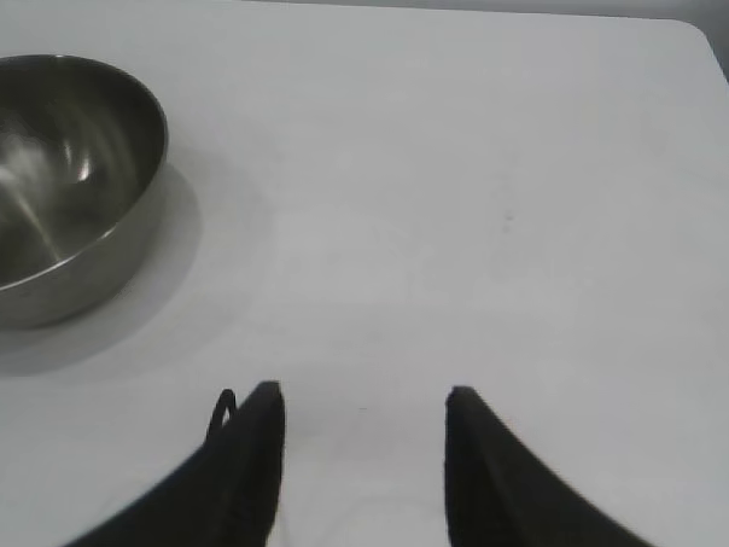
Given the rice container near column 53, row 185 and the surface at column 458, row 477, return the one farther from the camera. rice container near column 53, row 185
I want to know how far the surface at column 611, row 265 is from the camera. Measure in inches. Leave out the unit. 15.5
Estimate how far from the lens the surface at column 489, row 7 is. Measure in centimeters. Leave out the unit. 60.6
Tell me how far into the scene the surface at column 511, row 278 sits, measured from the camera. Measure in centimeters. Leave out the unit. 38.7
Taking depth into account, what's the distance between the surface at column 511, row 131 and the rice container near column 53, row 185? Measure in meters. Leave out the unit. 0.330
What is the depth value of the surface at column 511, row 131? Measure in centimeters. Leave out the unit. 47.6
